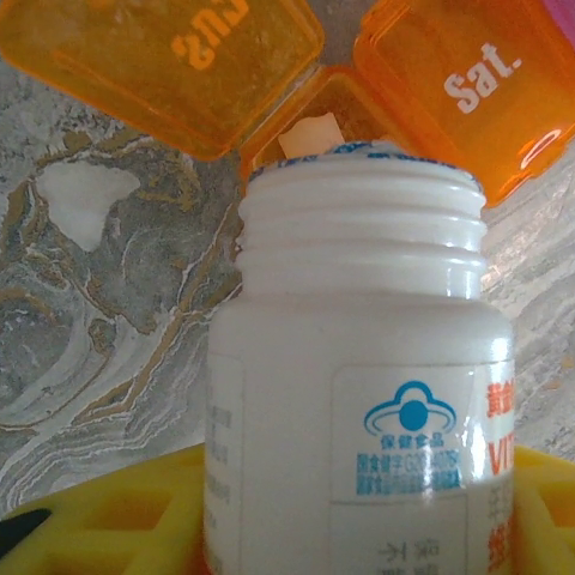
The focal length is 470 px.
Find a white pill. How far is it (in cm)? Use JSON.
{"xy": [308, 135], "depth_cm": 8.8}
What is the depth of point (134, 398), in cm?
12.2
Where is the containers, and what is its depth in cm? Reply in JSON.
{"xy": [473, 84], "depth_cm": 7.9}
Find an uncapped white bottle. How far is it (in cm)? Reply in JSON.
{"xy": [361, 361], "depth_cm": 5.2}
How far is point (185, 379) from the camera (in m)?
0.121
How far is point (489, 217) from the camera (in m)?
0.111
